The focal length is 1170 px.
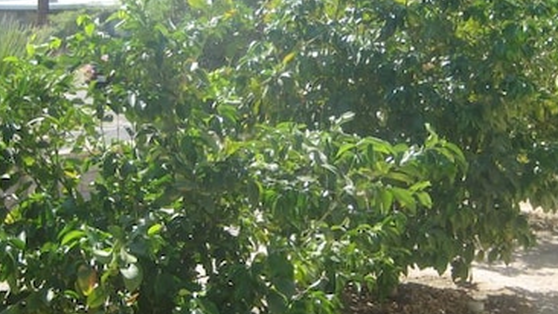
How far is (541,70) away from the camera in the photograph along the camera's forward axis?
8.10m

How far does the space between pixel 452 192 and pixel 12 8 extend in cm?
4122

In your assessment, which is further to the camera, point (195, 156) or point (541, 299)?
point (541, 299)

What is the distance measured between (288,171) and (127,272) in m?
0.90

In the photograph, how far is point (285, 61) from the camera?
20.4ft

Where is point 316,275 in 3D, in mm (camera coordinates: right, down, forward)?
(144, 456, 4486)

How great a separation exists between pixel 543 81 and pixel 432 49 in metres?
1.37

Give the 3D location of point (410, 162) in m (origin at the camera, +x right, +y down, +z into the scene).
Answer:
(0.53, 0.02, 4.70)

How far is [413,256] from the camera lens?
7039 millimetres

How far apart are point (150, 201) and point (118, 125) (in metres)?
1.19

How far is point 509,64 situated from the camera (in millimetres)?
7017

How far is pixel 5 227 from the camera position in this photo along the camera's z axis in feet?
14.9

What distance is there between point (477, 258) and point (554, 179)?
0.87 meters

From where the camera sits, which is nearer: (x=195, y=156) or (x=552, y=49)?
(x=195, y=156)

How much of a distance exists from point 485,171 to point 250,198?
295 centimetres

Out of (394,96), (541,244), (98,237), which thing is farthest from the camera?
(541,244)

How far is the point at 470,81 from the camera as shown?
6.92 metres

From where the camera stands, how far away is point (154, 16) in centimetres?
523

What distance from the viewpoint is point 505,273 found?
957 centimetres

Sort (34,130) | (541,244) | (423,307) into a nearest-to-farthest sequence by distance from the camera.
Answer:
(34,130) < (423,307) < (541,244)

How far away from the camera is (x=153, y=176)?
451 centimetres

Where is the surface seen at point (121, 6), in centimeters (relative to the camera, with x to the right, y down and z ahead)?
(-71, -67, 525)

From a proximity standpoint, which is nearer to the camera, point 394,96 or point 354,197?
point 354,197
